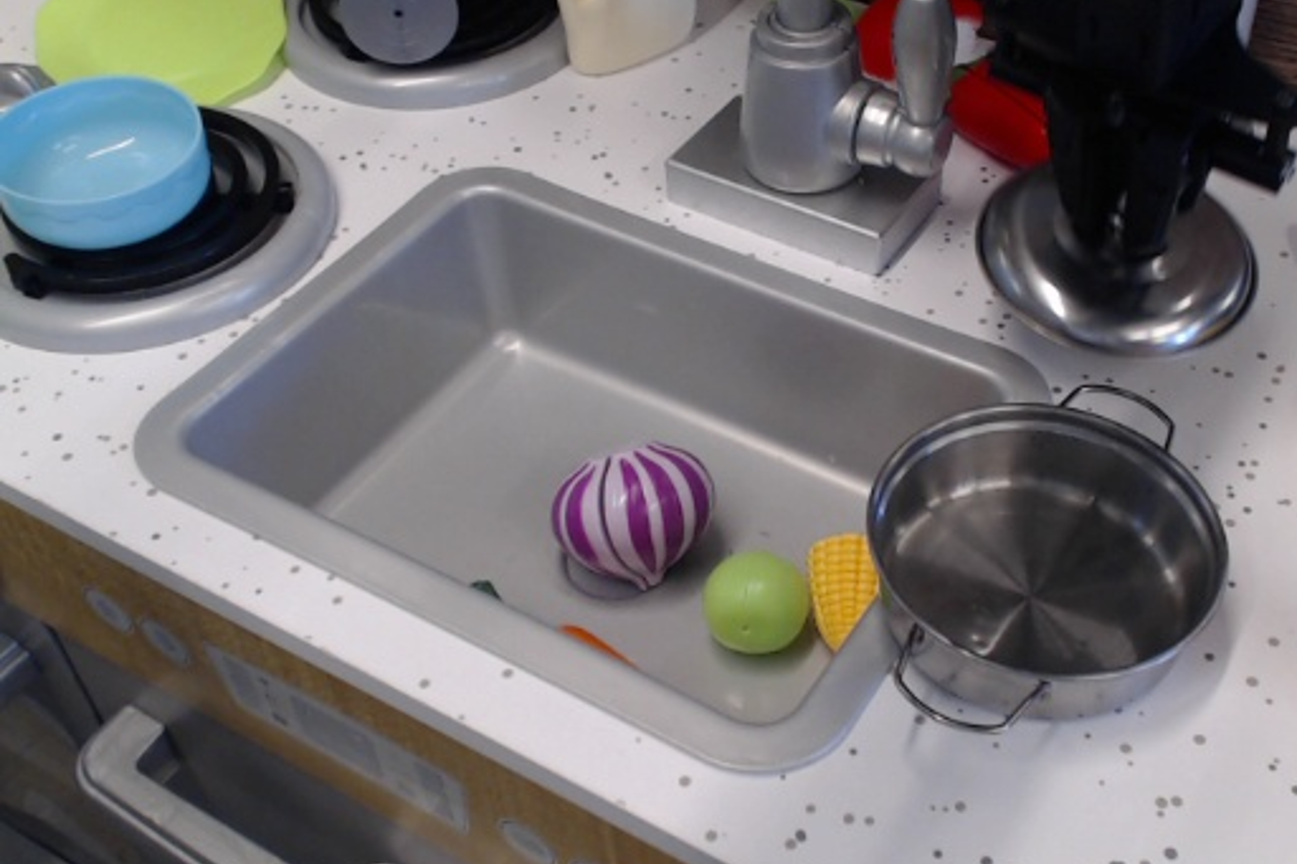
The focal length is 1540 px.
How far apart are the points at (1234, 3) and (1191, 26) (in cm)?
2.7
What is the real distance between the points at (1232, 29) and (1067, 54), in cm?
4.7
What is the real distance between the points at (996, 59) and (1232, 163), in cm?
8.1
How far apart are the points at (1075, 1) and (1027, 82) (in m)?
0.028
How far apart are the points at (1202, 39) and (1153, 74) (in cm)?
2.2
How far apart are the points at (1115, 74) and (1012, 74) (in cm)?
4.7
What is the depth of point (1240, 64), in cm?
43.2
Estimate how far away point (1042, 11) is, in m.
0.455
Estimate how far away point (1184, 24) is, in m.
0.420
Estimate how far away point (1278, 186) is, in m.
0.434
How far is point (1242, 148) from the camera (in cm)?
43.7
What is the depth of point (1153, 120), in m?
0.448
